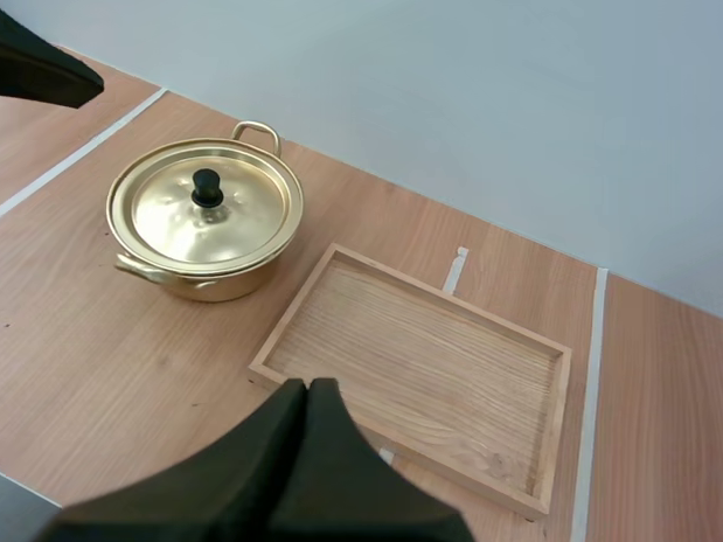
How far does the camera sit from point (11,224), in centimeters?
Depth: 44.4cm.
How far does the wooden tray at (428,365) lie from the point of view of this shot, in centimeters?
About 41.8cm.
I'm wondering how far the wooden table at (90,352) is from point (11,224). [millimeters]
I get 175mm.
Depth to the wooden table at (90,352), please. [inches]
I'd estimate 15.0in.
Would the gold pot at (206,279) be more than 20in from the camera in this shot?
No
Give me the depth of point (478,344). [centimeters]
About 43.9cm.
